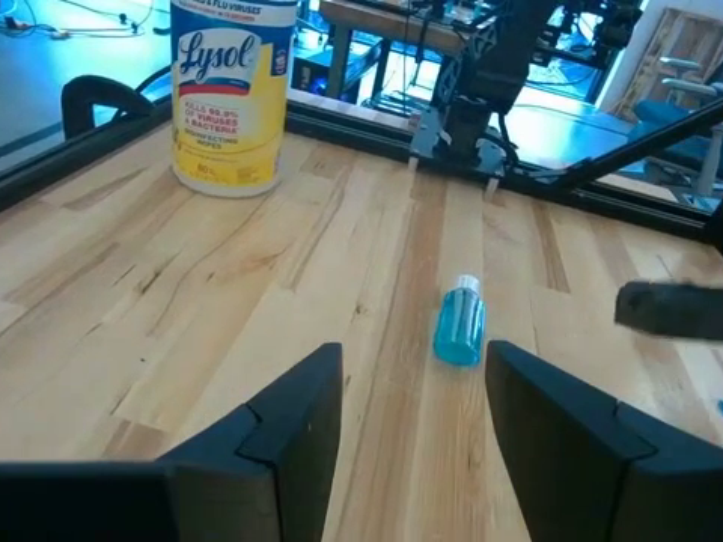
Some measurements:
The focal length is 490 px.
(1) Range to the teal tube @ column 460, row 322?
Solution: It's roughly 0.365 meters from the lens.
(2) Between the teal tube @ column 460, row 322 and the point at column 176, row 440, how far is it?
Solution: Best guess: 0.207 meters.
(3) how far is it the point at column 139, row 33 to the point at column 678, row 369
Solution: My estimate is 4.612 meters.
